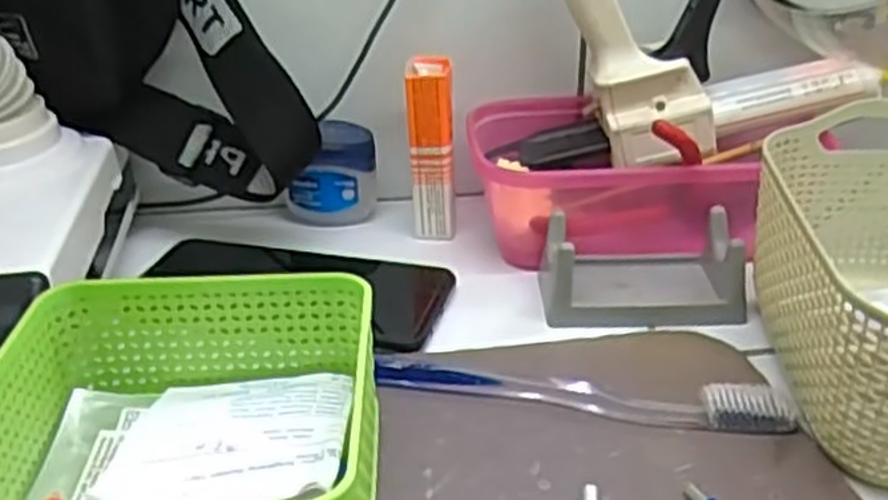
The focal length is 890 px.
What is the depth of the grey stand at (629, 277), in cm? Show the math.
Edge pixels: (538, 272), (745, 267)
Real size across the line of sight: about 10.4 cm
Apparent size = sqrt((745 - 538)^2 + (272 - 267)^2) = 207 px
Depth = focal length * real size / apparent size = 890 * 10.4 / 207 = 44.7 cm
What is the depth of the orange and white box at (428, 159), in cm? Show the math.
Edge pixels: (427, 56), (432, 239)
Real size across the line of sight: about 10.5 cm
Apparent size = sqrt((432 - 427)^2 + (239 - 56)^2) = 183 px
Depth = focal length * real size / apparent size = 890 * 10.5 / 183 = 51.1 cm
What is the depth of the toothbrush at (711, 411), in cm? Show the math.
Edge pixels: (375, 379), (794, 411)
Real size across the line of sight: about 17.7 cm
Apparent size = sqrt((794 - 375)^2 + (411 - 379)^2) = 420 px
Depth = focal length * real size / apparent size = 890 * 17.7 / 420 = 37.5 cm
